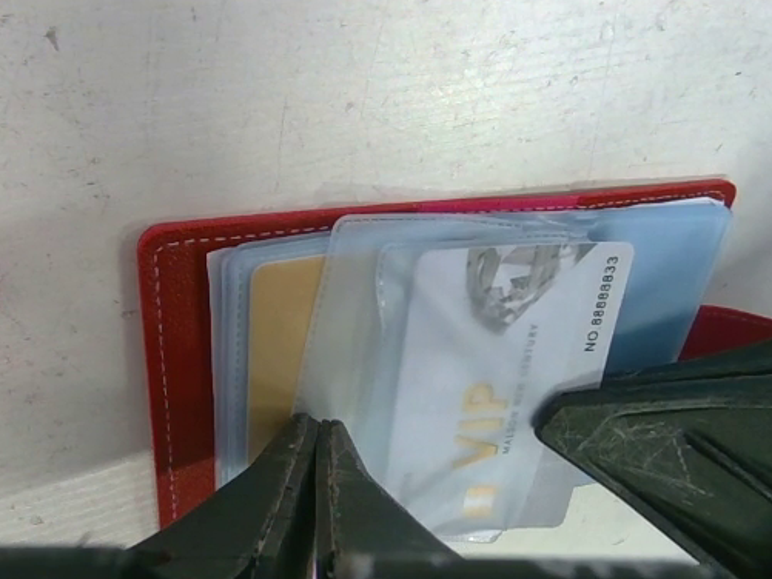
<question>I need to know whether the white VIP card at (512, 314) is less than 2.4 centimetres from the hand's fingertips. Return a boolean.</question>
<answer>False</answer>
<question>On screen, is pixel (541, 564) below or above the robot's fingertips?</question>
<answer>Below</answer>
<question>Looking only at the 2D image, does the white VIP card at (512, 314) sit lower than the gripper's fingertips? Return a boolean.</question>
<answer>False</answer>
